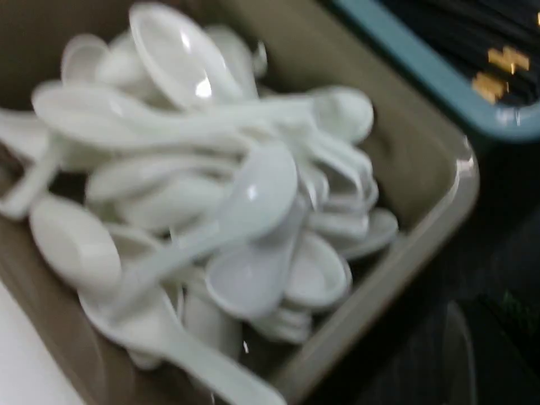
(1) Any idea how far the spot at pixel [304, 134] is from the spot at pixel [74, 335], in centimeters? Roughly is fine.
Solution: About 16 centimeters.
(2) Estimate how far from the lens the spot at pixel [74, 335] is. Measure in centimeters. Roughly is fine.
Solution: About 27 centimeters.
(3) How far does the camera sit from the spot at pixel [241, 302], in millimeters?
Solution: About 268 millimeters.
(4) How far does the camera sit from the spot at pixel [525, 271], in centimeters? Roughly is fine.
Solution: About 32 centimeters.
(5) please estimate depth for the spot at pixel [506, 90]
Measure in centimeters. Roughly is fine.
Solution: About 36 centimeters.
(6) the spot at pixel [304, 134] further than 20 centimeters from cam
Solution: Yes.
